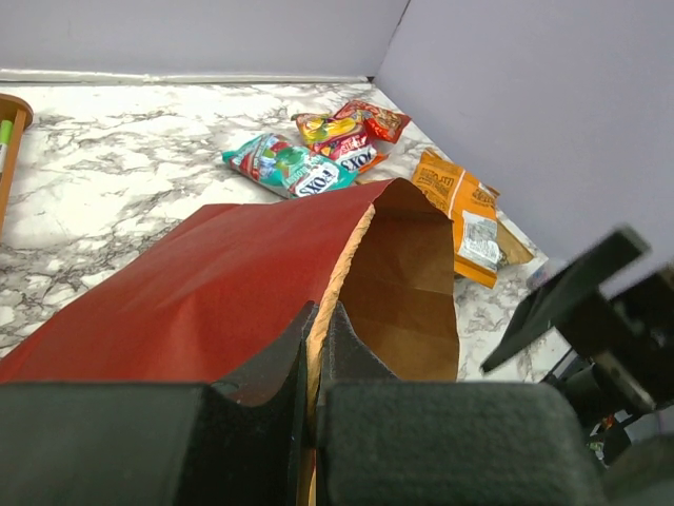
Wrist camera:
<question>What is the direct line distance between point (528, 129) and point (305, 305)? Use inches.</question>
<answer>31.9 in.</answer>
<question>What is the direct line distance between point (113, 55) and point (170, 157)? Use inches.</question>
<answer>8.4 in.</answer>
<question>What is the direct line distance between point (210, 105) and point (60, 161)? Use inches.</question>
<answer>10.3 in.</answer>
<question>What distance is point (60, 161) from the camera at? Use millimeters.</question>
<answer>495 mm.</answer>
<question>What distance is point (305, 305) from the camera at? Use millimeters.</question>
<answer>139 mm.</answer>
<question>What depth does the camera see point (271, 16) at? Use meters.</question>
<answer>0.736 m.</answer>
